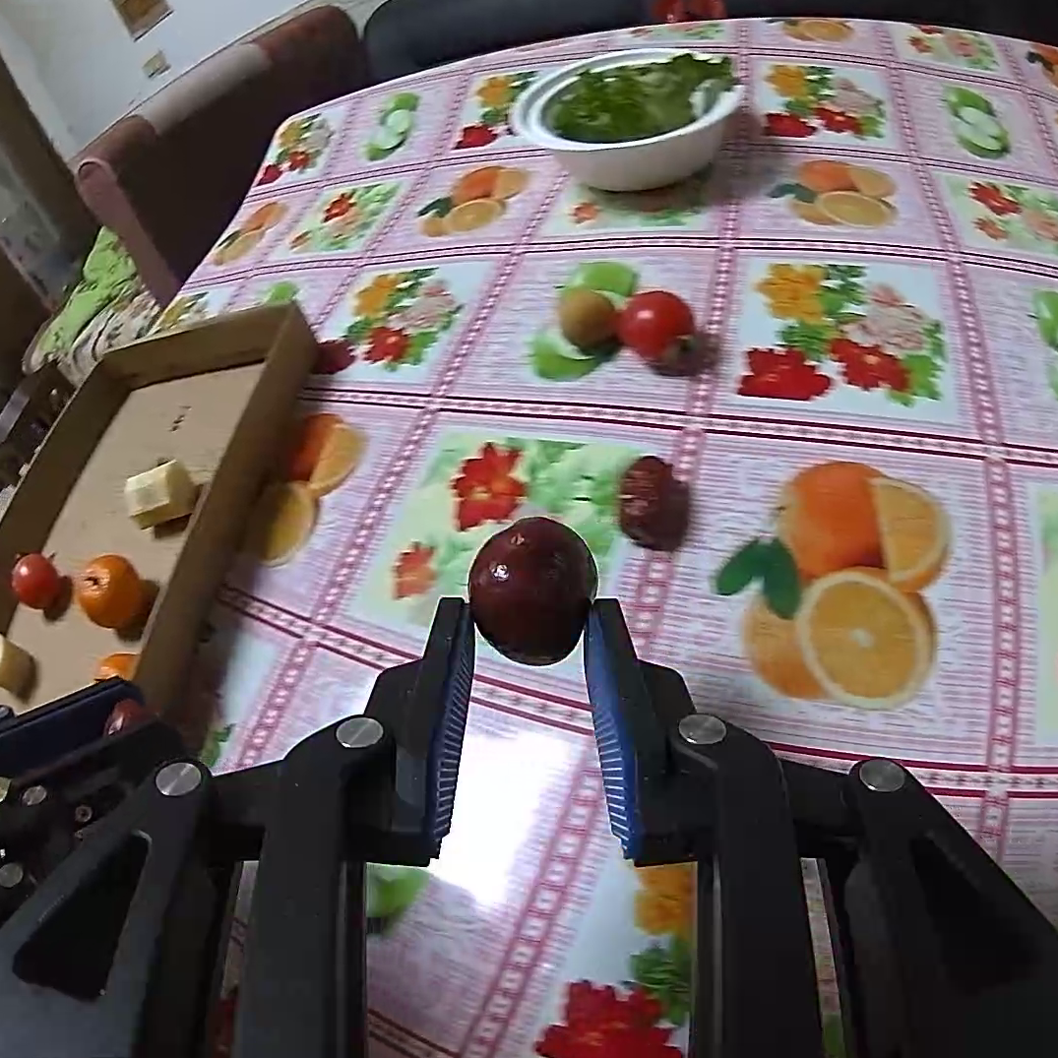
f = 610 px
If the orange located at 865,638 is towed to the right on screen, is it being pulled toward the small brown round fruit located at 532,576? no
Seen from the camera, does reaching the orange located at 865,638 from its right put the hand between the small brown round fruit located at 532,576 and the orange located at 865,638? no
